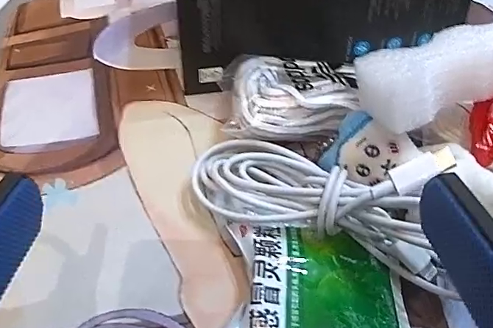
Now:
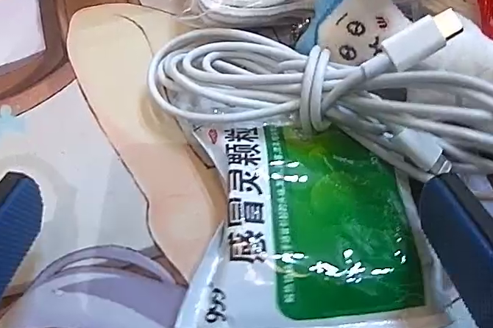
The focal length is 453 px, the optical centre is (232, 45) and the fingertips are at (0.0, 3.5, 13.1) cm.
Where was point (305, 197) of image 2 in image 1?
[314, 286]
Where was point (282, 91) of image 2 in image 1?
[304, 201]
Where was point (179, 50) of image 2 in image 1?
[219, 154]
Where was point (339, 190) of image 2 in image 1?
[342, 283]
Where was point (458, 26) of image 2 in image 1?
[451, 162]
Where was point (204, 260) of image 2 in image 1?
out of view
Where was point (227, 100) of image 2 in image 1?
[257, 204]
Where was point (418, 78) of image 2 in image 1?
[417, 199]
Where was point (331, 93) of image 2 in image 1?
[344, 207]
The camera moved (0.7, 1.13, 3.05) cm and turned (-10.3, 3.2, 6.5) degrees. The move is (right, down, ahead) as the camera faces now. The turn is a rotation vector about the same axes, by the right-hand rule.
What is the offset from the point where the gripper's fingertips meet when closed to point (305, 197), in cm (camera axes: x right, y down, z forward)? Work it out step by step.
Same point in image 1: (314, 286)
Lens distortion: too large to triangulate
Depth ≈ 12.0 cm
Right of the camera ≈ 2.0 cm
Down from the camera ≈ 4.2 cm
Offset = (right, down, depth) - fingertips = (2.0, 4.2, 12.0) - (0.0, 3.5, 13.1) = (2.0, 0.7, -1.1) cm
Would the fingertips close on that exact spot? maybe
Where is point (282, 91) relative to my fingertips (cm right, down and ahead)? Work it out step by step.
Same point in image 1: (304, 201)
Lens distortion: too large to triangulate
Depth ≈ 13.6 cm
Right of the camera = (x - centre x) · depth / focal length = (282 - 232) · 13.6 / 453 = 1.5 cm
Down from the camera = (y - centre y) · depth / focal length = (91 - 45) · 13.6 / 453 = 1.4 cm
Offset = (right, down, depth) - fingertips = (1.5, 1.4, 13.6) - (0.0, 3.5, 13.1) = (1.5, -2.1, 0.5) cm
Would the fingertips close on that exact spot? no
